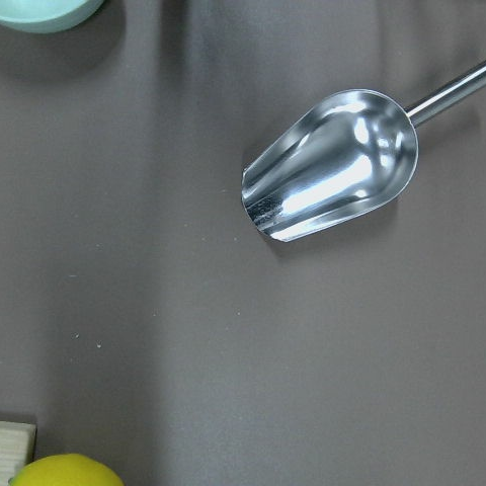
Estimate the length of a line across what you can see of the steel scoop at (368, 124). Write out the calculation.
Actual size ≈ 8.7 cm
Endpoints: (340, 92), (411, 175)
Size in the image = √((411 - 340)² + (175 - 92)²) = 109 px
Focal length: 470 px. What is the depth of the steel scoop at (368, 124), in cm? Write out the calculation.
Depth = focal length · actual size / size in the image = 470 · 8.7 / 109 = 37.5 cm
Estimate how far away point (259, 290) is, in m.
0.40
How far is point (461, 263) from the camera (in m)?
0.41
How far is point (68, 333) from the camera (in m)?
0.38
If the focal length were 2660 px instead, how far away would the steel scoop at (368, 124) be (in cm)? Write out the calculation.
Depth = focal length · actual size / size in the image = 2660 · 8.7 / 109 = 212.3 cm
